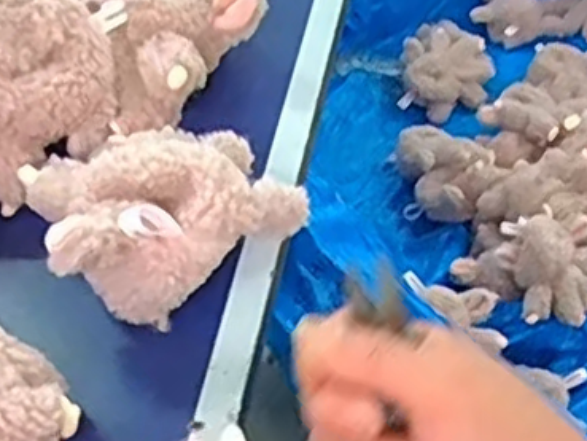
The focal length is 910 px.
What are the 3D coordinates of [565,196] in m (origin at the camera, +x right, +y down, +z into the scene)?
(0.312, -0.028, 1.020)

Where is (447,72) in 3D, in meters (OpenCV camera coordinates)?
(0.219, -0.210, 1.282)

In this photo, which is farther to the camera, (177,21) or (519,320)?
(519,320)

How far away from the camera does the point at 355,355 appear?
1.085 feet

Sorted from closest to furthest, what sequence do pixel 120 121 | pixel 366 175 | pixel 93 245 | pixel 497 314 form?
pixel 93 245 < pixel 120 121 < pixel 497 314 < pixel 366 175

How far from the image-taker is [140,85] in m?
0.516

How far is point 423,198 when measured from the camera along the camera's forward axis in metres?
1.155

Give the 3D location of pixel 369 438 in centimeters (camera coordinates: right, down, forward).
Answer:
(2.8, 7.9, 32.5)

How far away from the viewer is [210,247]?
42.6 centimetres

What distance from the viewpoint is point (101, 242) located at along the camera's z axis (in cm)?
40.5

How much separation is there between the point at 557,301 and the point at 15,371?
2.364ft

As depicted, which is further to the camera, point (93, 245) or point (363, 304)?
point (93, 245)

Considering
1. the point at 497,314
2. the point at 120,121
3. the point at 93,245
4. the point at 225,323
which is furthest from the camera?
the point at 497,314

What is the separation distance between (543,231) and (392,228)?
23.2 cm

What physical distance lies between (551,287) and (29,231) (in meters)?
0.635

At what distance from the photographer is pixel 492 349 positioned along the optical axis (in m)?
0.966

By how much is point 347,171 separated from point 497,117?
212 millimetres

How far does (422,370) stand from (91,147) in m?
0.262

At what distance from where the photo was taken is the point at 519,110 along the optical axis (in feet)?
3.823

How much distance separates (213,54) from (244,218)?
154mm

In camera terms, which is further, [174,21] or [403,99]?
[403,99]

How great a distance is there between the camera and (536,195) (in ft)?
3.382

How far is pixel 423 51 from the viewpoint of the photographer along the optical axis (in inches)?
50.56
